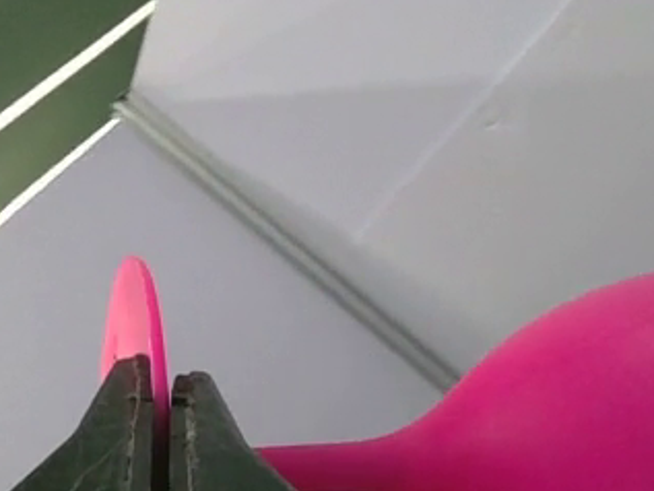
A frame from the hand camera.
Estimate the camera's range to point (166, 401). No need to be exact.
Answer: 12 centimetres
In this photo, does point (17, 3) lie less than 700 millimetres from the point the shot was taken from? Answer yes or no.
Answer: no
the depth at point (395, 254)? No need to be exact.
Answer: 104 centimetres
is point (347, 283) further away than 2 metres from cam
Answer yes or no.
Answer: no
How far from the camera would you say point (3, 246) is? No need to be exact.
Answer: 100 centimetres
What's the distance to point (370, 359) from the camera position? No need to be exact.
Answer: 110 centimetres
